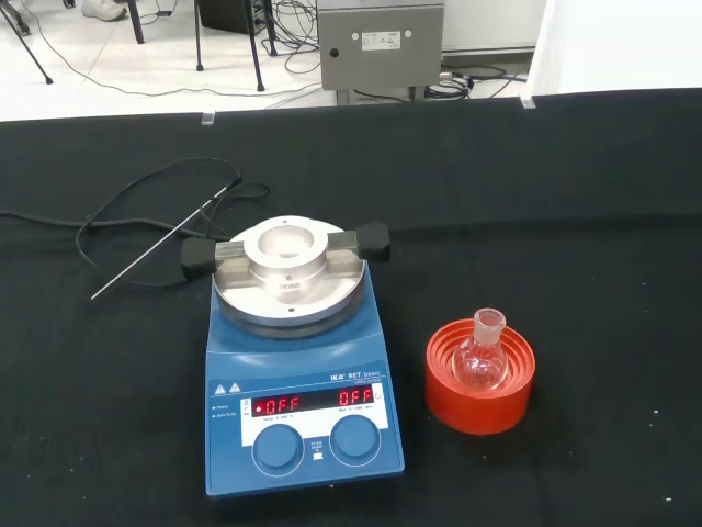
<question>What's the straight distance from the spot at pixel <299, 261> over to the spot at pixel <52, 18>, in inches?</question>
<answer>131.7</answer>
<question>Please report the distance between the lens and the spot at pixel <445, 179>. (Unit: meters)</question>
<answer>0.896</answer>
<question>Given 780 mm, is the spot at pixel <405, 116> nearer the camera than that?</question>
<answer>no</answer>
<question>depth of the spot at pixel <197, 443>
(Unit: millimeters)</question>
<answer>590</answer>
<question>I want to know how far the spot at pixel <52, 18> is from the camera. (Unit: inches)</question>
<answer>131.8</answer>
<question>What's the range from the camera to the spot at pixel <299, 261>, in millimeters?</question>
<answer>590</answer>
